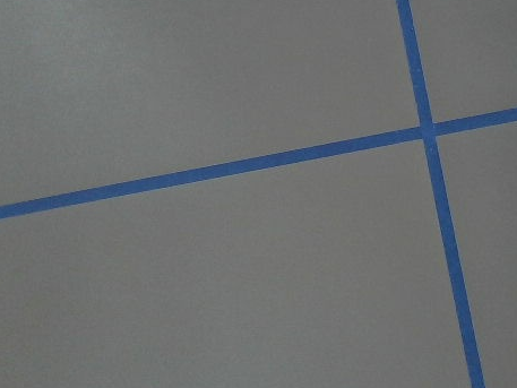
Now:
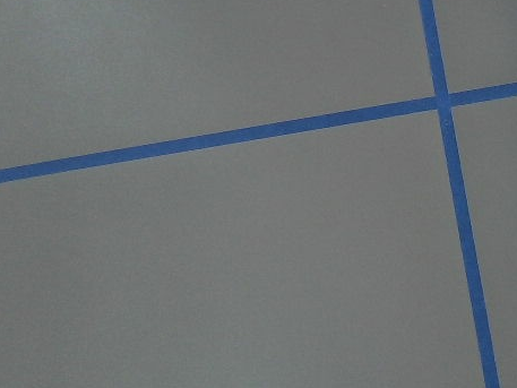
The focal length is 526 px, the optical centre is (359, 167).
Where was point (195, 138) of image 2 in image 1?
[189, 171]
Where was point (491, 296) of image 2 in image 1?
[479, 321]
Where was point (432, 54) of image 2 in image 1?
[417, 86]
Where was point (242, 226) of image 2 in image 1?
[236, 256]
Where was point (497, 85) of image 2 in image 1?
[479, 114]
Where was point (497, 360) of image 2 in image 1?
[487, 383]
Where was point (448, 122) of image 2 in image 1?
[433, 151]
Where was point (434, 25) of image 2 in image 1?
[418, 58]
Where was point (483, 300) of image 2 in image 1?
[472, 324]
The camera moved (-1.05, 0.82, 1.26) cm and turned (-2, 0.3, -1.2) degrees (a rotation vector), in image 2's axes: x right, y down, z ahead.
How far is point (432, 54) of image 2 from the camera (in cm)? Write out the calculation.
Match in image 1: (417, 86)
Lens distortion: small
With the camera's turn undone = (417, 86) rotated by (2, -0.3, 1.2) degrees = (416, 68)
Parallax in x = 416 - 432 = -16 px
Pixels from centre = 416 - 359 = 57 px
Depth = (focal length · move right - pixels from centre · move ahead) / parallax = (526 · (-1.05) - 57 · 1.26) / (-16) = (-552.3 - 71.82) / (-16) = -624.12 / (-16) = 39.0 cm
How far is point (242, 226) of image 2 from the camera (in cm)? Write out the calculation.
Match in image 1: (236, 256)
Lens distortion: small
With the camera's turn undone = (236, 256) rotated by (2, -0.3, 1.2) degrees = (232, 235)
Parallax in x = 232 - 242 = -10 px
Pixels from centre = 232 - 359 = -127 px
Depth = (focal length · move right - pixels from centre · move ahead) / parallax = (526 · (-1.05) - (-127) · 1.26) / (-10) = (-552.3 - (-160.02)) / (-10) = -392.28 / (-10) = 39.2 cm
